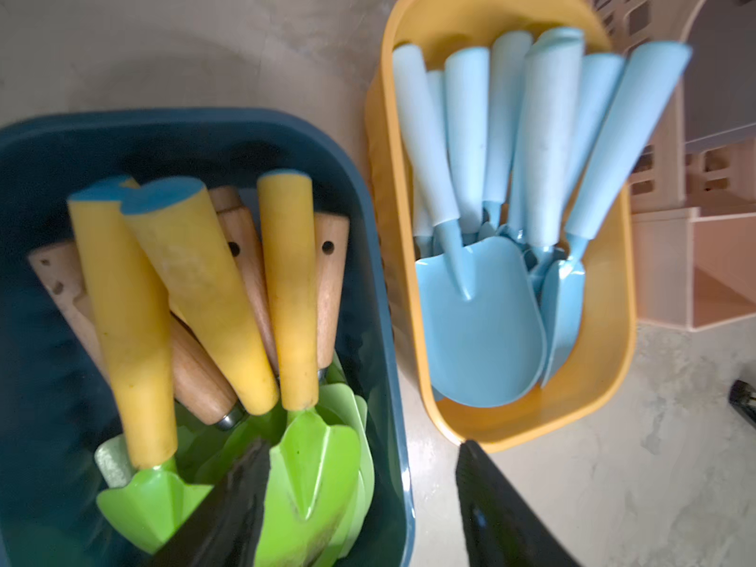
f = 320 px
Depth estimate for the yellow box near 446,26, please. 7.0 inches
to point at the yellow box near 446,26 how must the gripper move in left right and up down right 1.7 inches, up 4.9 inches
How much more forward travel do the fingers need to be level with the handle near 333,225? 3.3 inches
Right or left: which way to slide the gripper toward the handle near 333,225? left
how much do i slide the jaws over and up or down so they're lined up on the blue shovel near 657,62 right 6.0 inches, up 4.2 inches
